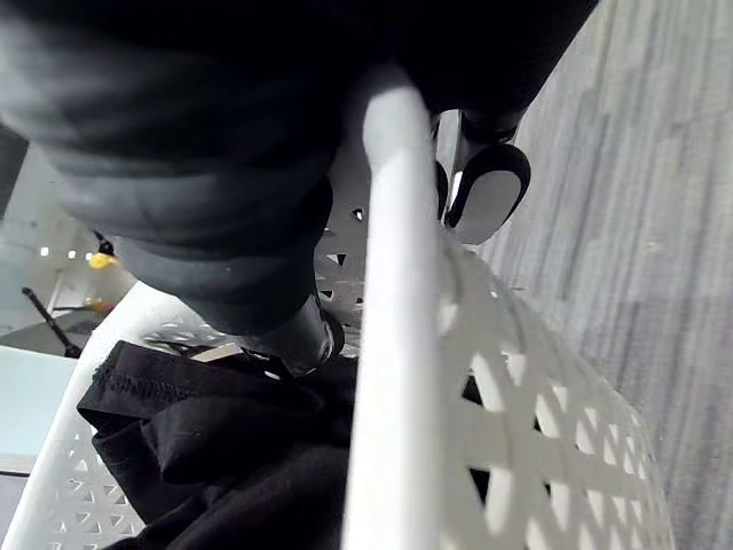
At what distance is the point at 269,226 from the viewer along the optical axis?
0.060 metres

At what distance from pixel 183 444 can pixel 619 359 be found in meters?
0.730

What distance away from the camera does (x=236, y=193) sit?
0.172ft

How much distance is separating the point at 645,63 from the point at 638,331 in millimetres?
552

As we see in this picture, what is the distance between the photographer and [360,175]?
2.77 inches

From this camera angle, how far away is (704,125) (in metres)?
0.584

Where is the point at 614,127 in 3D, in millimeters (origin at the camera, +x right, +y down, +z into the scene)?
(538, -339, 729)

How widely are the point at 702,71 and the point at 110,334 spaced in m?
0.944

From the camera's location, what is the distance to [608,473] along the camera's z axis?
10.9cm

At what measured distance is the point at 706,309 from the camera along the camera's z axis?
528 millimetres

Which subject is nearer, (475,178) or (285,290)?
(285,290)

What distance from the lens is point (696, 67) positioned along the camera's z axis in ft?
2.012

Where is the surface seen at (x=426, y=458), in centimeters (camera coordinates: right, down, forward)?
(0.9, 2.3, 4.7)

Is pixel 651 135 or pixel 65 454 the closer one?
pixel 65 454

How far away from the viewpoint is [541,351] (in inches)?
3.71

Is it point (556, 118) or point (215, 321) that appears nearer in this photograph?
point (215, 321)

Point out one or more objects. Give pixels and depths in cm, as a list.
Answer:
- black garment [196,435]: 10.4 cm
